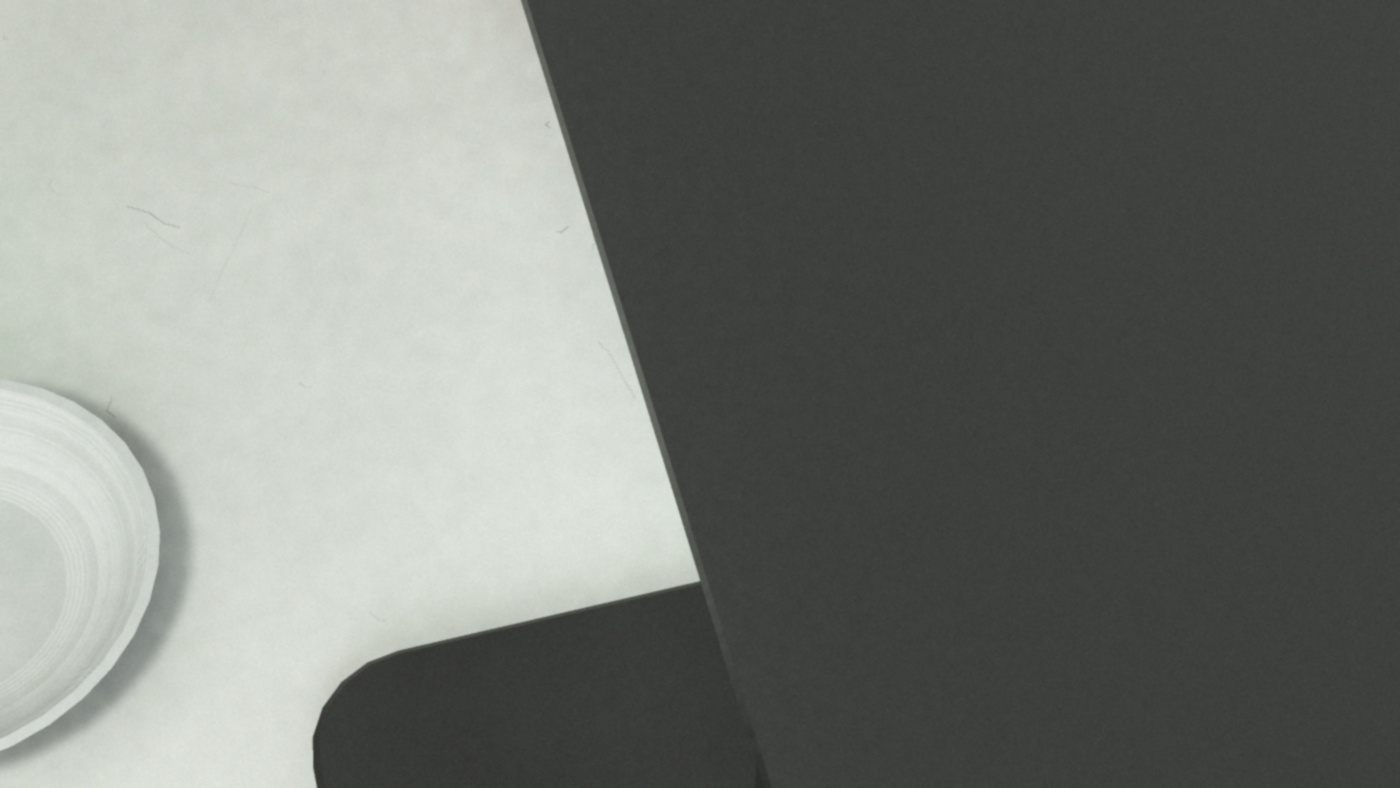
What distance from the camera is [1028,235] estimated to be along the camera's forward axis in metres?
0.186

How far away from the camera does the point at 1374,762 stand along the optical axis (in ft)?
0.465

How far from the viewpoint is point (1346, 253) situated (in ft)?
0.428

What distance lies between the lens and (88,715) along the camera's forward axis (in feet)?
1.810

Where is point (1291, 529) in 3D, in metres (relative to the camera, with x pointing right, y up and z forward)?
(0.038, -0.009, 0.147)

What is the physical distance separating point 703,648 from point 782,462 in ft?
0.813

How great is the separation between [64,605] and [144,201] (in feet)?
0.434

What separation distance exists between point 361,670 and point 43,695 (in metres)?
0.076

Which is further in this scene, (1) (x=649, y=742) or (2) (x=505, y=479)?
(2) (x=505, y=479)

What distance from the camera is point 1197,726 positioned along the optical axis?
6.76 inches

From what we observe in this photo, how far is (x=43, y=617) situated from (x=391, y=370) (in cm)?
11.2

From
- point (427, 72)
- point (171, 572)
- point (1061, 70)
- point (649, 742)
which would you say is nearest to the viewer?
point (1061, 70)

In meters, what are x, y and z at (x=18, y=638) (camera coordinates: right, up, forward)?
(-0.169, -0.060, 0.559)

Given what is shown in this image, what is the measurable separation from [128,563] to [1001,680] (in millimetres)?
378

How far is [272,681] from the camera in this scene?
0.558 meters

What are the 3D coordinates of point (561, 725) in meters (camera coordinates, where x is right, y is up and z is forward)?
(-0.033, -0.079, 0.541)

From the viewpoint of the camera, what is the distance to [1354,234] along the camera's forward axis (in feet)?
0.423

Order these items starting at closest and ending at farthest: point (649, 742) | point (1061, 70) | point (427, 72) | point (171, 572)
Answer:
point (1061, 70) < point (649, 742) < point (171, 572) < point (427, 72)

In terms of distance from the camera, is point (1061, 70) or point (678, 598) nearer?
point (1061, 70)

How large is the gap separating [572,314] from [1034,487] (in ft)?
1.403

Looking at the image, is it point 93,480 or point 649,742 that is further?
point 93,480

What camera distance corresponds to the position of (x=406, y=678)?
548 millimetres

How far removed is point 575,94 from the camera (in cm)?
43.8
